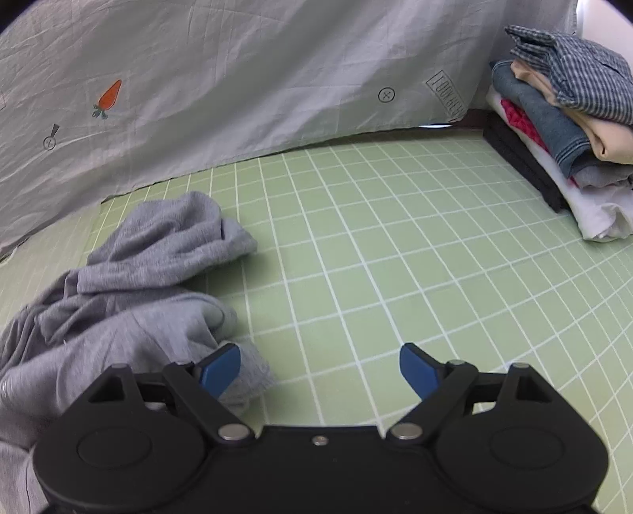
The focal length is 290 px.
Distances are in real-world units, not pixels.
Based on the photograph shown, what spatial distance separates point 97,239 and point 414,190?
0.452m

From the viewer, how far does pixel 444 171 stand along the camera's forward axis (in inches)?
15.28

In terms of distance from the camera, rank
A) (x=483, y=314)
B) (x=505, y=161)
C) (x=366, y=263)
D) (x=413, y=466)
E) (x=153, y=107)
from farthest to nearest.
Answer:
(x=505, y=161)
(x=153, y=107)
(x=366, y=263)
(x=483, y=314)
(x=413, y=466)

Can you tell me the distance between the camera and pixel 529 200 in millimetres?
343

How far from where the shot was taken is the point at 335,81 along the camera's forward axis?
36.6cm

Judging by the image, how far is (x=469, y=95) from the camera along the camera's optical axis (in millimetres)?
396

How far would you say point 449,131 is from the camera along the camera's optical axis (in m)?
0.481

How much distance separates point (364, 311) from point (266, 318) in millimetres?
83

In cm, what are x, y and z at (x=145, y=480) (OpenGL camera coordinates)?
(-3.2, -3.7, -3.7)

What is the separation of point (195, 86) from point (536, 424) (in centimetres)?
48.7

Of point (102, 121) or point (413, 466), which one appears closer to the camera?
point (413, 466)

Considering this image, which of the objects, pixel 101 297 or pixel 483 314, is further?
pixel 483 314

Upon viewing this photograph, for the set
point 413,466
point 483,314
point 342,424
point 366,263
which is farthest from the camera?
point 366,263

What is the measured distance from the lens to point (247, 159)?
43.3cm

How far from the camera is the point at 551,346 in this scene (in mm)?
206

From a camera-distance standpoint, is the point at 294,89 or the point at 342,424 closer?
the point at 342,424

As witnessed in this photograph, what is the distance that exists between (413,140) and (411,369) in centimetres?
45.0

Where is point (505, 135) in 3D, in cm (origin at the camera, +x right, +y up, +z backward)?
(32.5, 25.0, -41.0)

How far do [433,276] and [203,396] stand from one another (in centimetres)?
24.1

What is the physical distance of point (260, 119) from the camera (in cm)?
40.1

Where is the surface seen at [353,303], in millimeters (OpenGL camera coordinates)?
(26, -23, -253)

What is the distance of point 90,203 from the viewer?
0.405 meters
